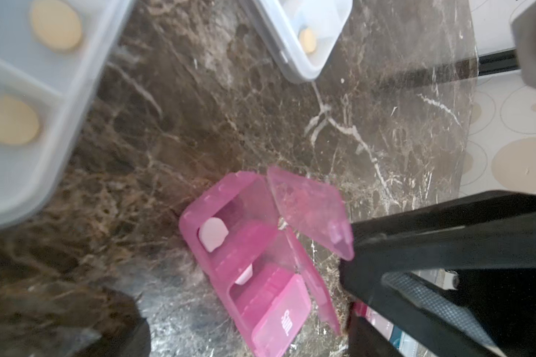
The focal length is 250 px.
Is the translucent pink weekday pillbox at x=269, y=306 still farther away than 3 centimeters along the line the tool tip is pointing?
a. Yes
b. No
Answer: b.
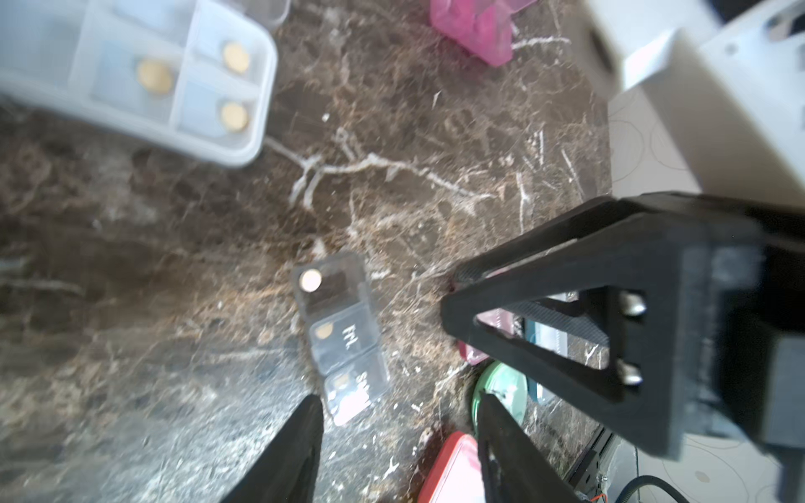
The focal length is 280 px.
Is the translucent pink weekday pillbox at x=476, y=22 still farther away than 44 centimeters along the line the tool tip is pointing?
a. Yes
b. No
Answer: b.
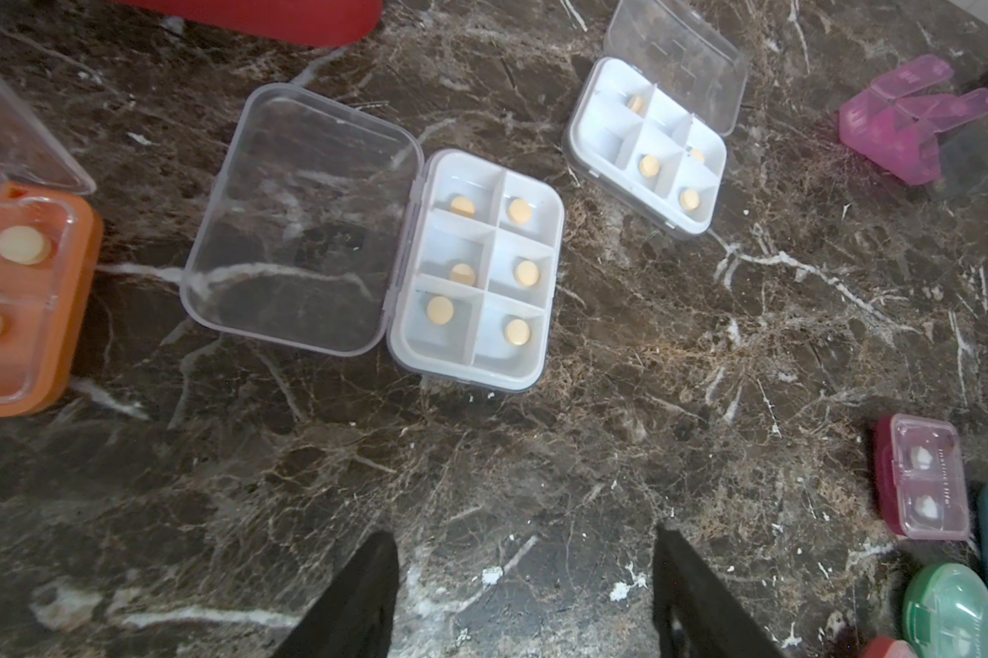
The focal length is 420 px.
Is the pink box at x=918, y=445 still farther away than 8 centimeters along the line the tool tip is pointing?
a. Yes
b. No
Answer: a.
